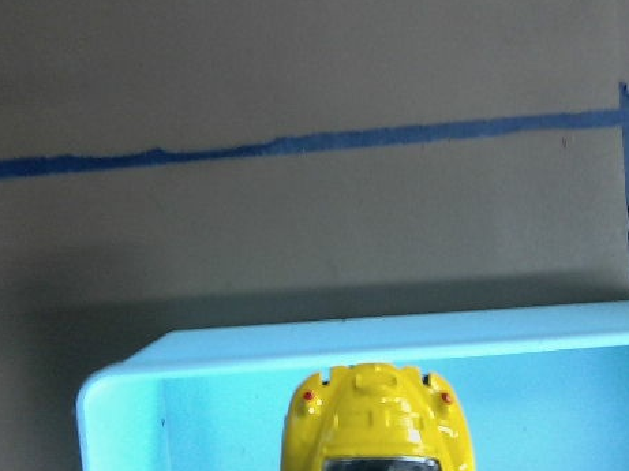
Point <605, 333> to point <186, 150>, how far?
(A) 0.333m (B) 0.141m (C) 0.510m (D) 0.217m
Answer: (D) 0.217m
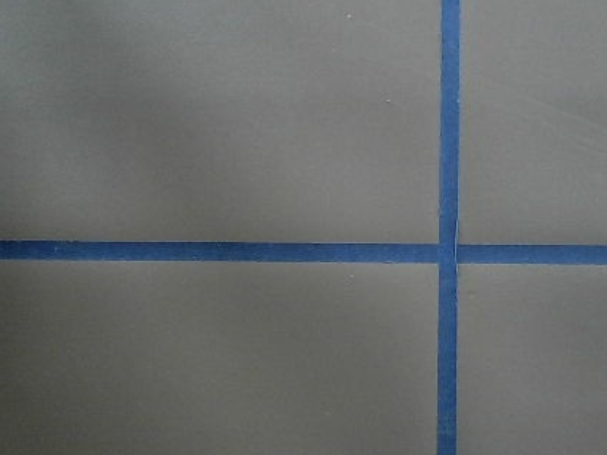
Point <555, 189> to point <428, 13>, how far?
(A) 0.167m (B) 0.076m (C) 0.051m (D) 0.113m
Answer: (D) 0.113m
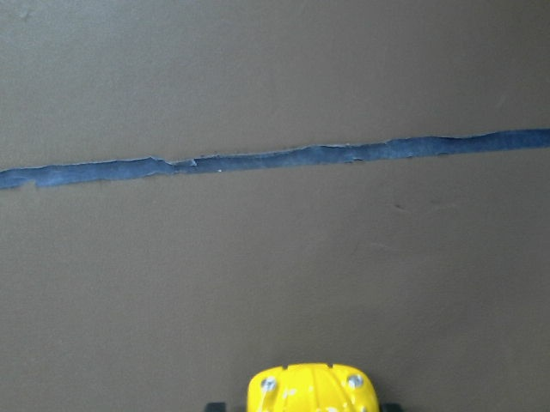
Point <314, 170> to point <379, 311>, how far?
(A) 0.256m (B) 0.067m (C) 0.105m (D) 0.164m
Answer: (B) 0.067m
